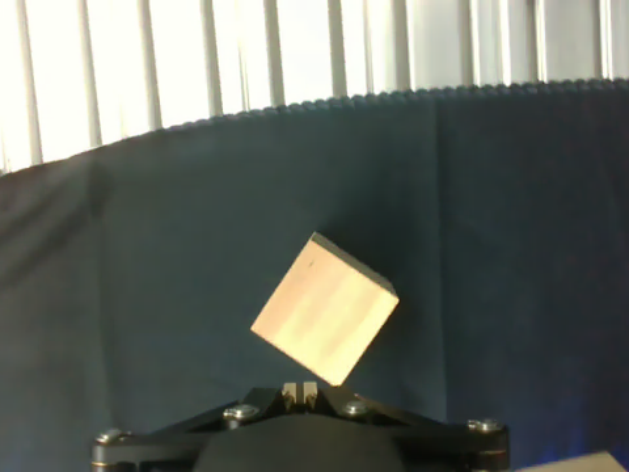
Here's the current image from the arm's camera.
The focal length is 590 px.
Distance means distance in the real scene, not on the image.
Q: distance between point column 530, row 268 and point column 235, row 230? ~7.4 in
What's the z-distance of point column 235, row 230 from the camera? ~15.0 in
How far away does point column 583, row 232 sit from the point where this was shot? ~14.7 in
